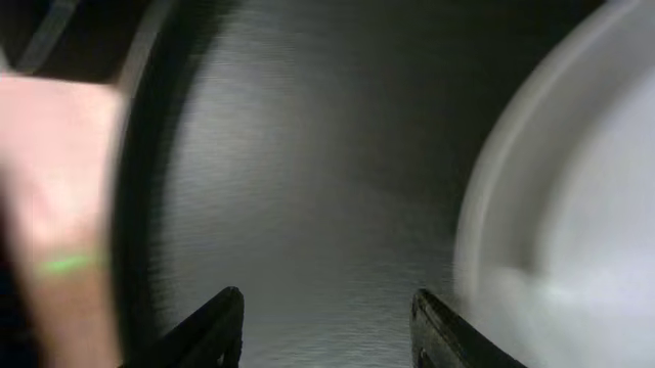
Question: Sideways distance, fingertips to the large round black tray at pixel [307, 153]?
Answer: Around 0.8 centimeters to the left.

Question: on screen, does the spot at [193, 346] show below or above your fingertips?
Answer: The spot at [193, 346] appears below the fingertips in the image.

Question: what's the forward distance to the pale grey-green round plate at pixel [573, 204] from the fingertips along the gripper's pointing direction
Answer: 2.1 centimeters.

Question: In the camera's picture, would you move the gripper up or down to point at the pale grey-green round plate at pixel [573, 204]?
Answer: I'd say up.

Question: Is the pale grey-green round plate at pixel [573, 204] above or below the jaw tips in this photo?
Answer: The pale grey-green round plate at pixel [573, 204] appears above the jaw tips in the photo.

